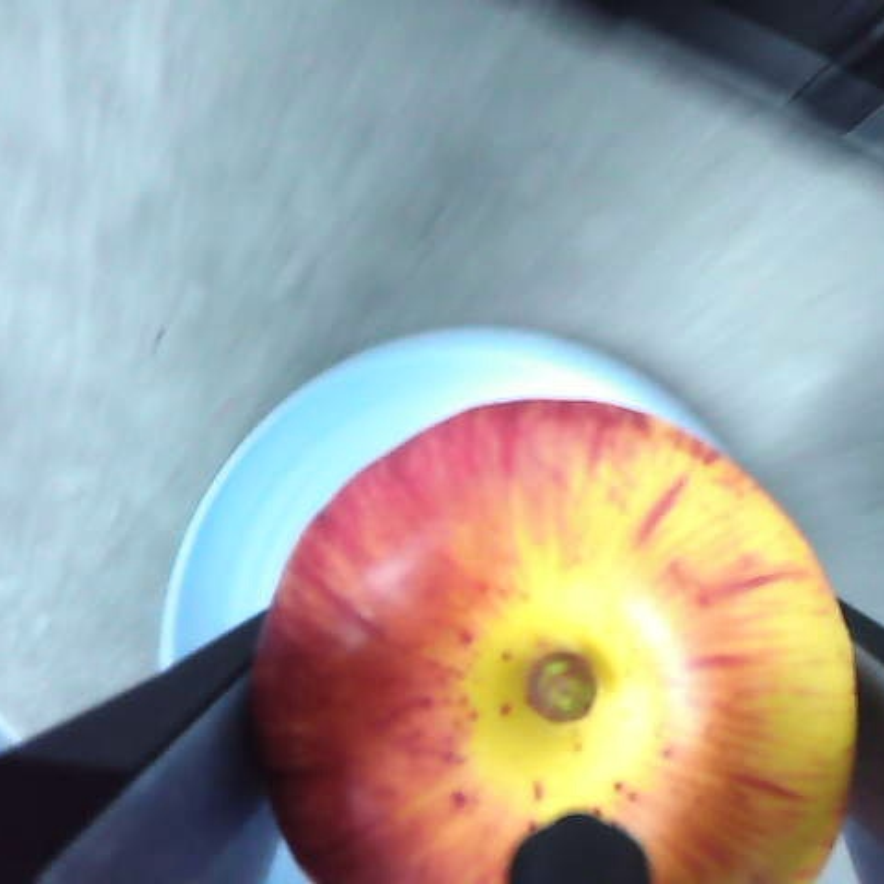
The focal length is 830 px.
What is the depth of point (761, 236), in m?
0.29
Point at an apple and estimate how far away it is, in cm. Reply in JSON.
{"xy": [549, 616], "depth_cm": 8.5}
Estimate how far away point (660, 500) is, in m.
0.09
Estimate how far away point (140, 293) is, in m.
0.34
